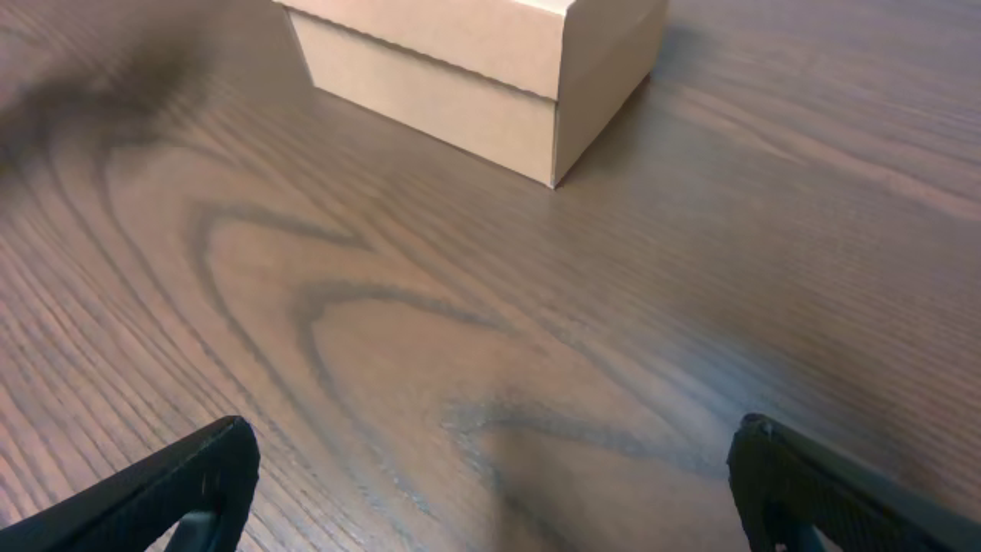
### am I lined up on the box at (x=477, y=62) to within 1 inch
Write 1 for yes and 0 for no.
0

### Estimate the distance from the camera to the box at (x=477, y=62). Use inches. Tell me briefly.
9.1 inches or so.

